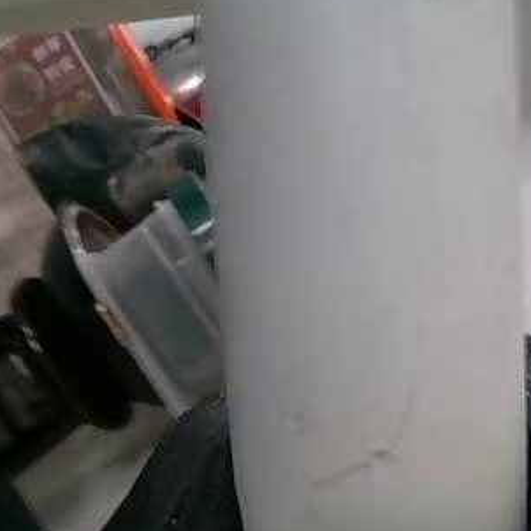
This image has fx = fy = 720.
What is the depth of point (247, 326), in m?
0.065
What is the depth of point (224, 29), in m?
0.063
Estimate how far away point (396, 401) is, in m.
0.059
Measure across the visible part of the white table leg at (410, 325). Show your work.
Real size ≈ 2.7 cm
Edges: (226, 330), (523, 323)
Size in pixels = √((523 − 226)² + (330 − 323)²) = 297 px
